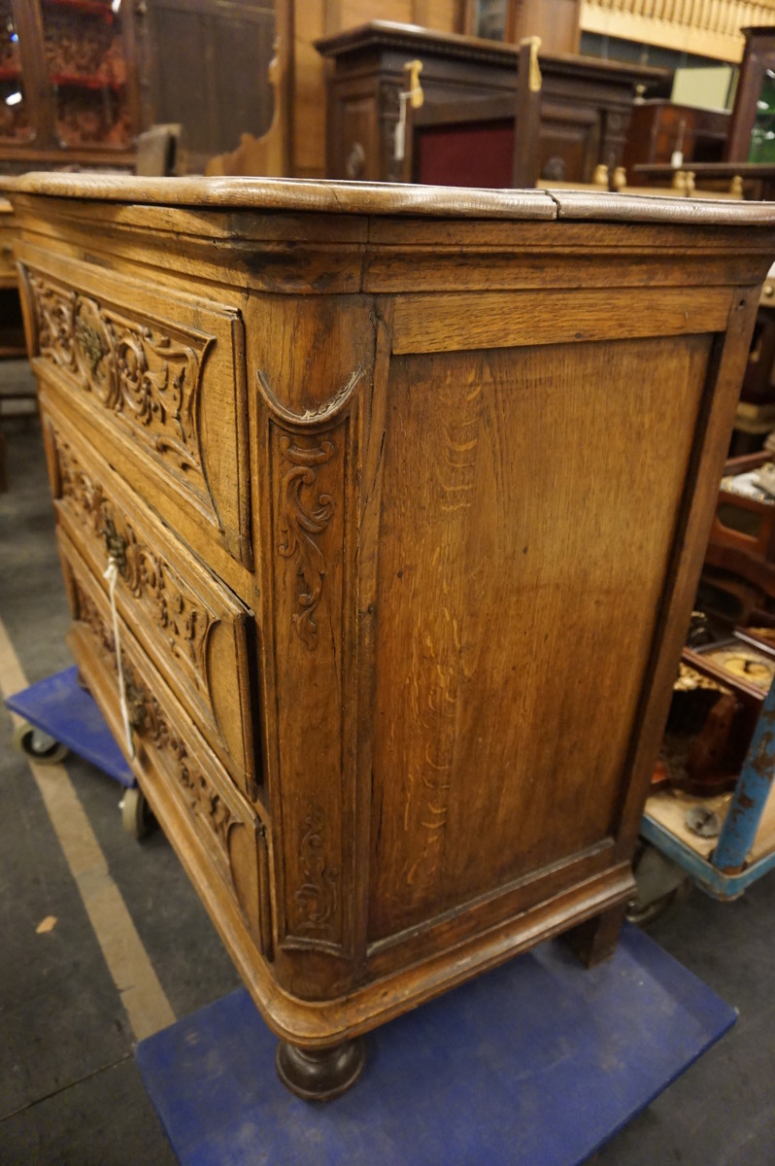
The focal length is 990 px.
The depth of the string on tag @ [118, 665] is 1494 mm.
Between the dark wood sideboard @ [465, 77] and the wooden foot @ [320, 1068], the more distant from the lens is the dark wood sideboard.
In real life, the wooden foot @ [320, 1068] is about 100 mm long.
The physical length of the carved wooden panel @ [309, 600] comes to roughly 613 mm.
